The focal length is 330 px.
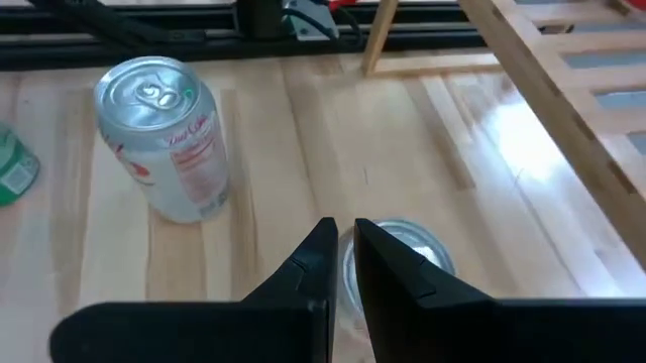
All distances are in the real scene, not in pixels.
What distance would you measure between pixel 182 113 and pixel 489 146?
31.4cm

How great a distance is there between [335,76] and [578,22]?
9.11 inches

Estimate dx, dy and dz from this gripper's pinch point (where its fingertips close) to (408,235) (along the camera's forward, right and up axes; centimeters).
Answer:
(4.8, 3.1, -0.9)

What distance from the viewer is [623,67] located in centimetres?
17.3

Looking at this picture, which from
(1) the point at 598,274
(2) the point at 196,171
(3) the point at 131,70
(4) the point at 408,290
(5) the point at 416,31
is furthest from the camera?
(5) the point at 416,31

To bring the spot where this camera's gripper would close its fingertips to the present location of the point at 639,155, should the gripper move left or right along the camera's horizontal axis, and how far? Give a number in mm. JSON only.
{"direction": "right", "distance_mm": 128}

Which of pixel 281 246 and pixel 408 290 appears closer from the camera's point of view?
pixel 408 290

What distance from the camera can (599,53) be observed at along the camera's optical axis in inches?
7.11

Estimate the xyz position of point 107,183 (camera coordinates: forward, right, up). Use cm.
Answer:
(27.5, -18.0, -0.4)

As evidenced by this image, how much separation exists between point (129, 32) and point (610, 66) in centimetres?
37.7

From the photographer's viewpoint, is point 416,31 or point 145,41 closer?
point 145,41

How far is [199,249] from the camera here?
259mm

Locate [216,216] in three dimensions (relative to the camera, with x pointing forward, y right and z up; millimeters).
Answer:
(274, -87, -31)

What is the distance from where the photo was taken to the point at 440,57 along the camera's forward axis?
1.343ft

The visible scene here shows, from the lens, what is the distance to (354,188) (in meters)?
0.307

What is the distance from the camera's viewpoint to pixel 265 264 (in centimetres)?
26.0

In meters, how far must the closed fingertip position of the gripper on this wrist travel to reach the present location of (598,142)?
0.123

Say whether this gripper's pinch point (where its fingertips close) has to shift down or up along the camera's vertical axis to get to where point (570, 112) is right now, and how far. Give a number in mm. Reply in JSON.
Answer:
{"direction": "up", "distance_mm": 50}

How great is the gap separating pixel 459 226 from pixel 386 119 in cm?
13.4

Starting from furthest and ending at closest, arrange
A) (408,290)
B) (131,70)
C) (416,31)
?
(416,31) > (131,70) > (408,290)

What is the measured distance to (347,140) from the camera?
334 millimetres

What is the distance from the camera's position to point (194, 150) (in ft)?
0.619

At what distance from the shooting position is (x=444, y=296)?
59 millimetres

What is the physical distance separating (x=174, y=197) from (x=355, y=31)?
0.948ft

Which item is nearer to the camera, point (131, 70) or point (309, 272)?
point (309, 272)

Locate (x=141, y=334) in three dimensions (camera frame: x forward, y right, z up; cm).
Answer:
(3.5, -1.9, -1.7)

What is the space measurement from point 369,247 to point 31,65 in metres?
0.398
